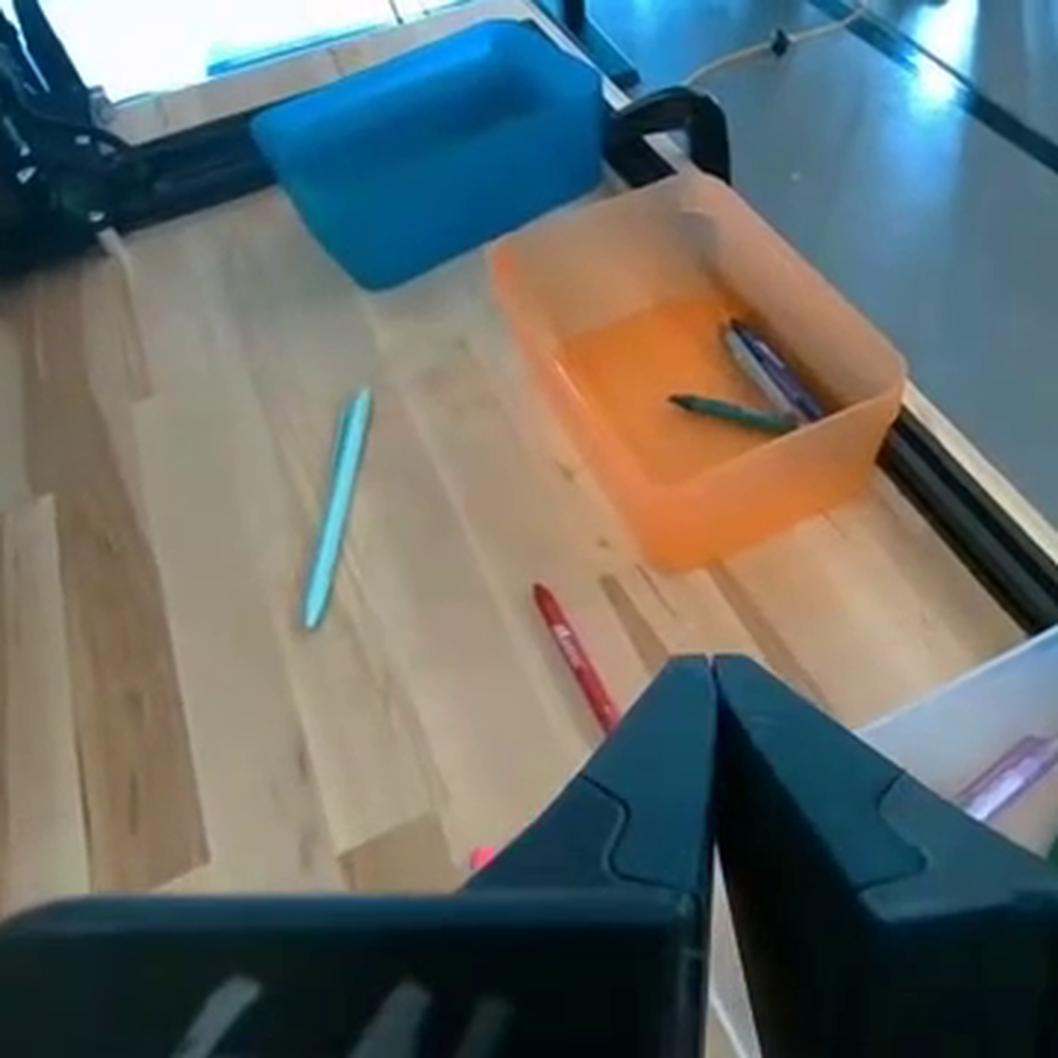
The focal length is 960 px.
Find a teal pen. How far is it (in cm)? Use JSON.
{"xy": [354, 427], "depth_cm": 48.1}
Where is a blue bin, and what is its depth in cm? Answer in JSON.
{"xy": [504, 133], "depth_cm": 53.8}
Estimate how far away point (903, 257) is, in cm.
191.4
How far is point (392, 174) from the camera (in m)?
0.517
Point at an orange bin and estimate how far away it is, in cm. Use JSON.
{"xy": [627, 277], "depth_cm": 50.8}
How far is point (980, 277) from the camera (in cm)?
185.4
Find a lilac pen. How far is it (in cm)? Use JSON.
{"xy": [1027, 762], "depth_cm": 34.2}
